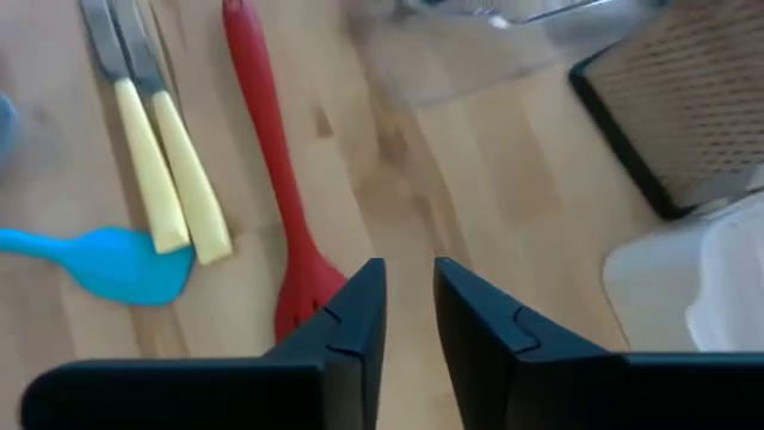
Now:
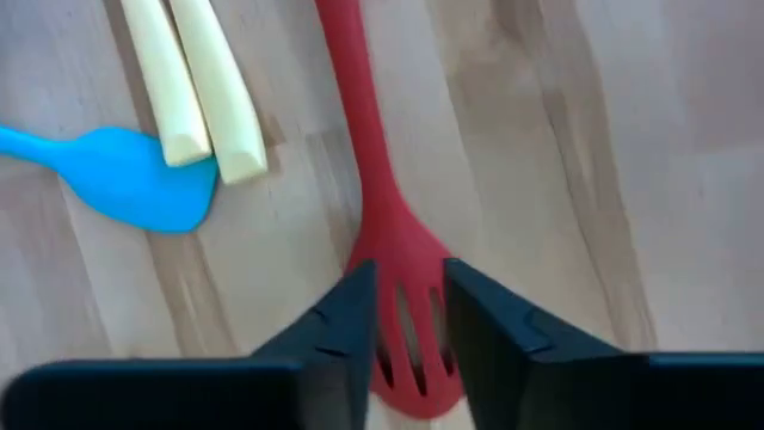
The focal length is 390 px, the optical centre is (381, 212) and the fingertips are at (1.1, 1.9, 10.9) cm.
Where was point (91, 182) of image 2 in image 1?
[92, 267]
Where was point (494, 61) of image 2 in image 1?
[382, 179]
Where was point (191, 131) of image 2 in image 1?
[176, 227]
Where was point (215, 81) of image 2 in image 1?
[195, 191]
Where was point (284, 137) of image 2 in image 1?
[242, 231]
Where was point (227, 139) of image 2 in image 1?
[203, 231]
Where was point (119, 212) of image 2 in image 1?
[111, 290]
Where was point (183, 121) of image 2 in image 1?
[170, 220]
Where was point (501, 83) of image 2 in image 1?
[388, 192]
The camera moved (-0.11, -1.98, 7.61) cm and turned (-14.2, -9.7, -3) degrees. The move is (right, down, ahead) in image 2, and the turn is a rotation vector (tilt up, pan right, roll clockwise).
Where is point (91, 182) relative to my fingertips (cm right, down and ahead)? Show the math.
Match in image 1: (92, 267)
Lens distortion: small
Without the rotation = (92, 267) rotated by (14.2, 9.7, 3) degrees = (184, 157)
Disparity in x = 184 - 91 = 93 px
Pixels from centre = 184 - 381 = -197 px
Depth = (focal length * move right - pixels from centre * move ahead) / disparity = (390 * (-0.11) - (-197) * 7.61) / 93 = (-42.9 - (-1499.17)) / 93 = 1456.27 / 93 = 15.7 cm
Right of the camera = (x - centre x) * depth / focal length = (91 - 381) * 15.7 / 390 = -11.7 cm
Down from the camera = (y - centre y) * depth / focal length = (182 - 212) * 15.7 / 390 = -1.2 cm
Offset = (right, down, depth) - fingertips = (-11.7, -1.2, 15.7) - (1.1, 1.9, 10.9) = (-12.8, -3.1, 4.8) cm
Between the fingers? no
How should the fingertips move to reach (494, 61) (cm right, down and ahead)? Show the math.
Match in image 1: (382, 179)
Lens distortion: small
Without the rotation = (382, 179) rotated by (14.2, 9.7, 3) degrees = (455, 78)
Disparity in x = 455 - 494 = -39 px
Pixels from centre = 455 - 381 = 74 px
Depth = (focal length * move right - pixels from centre * move ahead) / disparity = (390 * (-0.11) - 74 * 7.61) / (-39) = (-42.9 - 563.14) / (-39) = -606.04 / (-39) = 15.5 cm
Right of the camera = (x - centre x) * depth / focal length = (494 - 381) * 15.5 / 390 = 4.5 cm
Down from the camera = (y - centre y) * depth / focal length = (61 - 212) * 15.5 / 390 = -6.0 cm
Offset = (right, down, depth) - fingertips = (4.5, -6.0, 15.5) - (1.1, 1.9, 10.9) = (3.4, -7.9, 4.6) cm
Between the fingers? no
